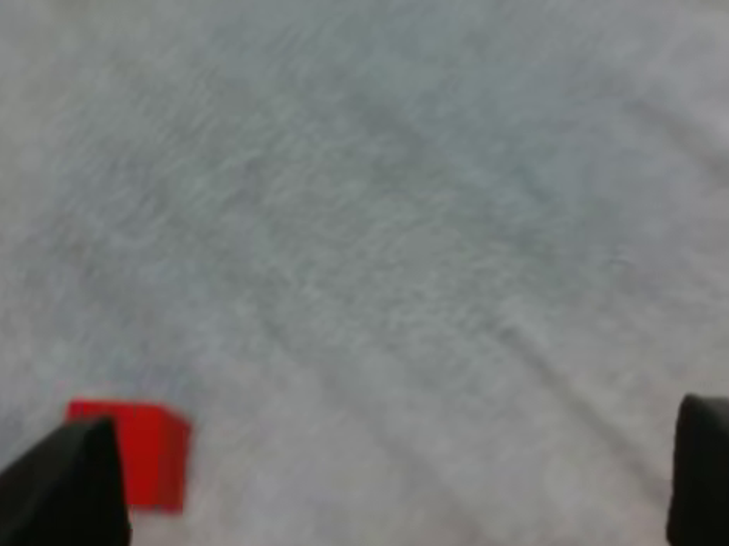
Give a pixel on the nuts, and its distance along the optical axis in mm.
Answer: no nuts in view
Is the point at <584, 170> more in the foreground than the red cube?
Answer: no
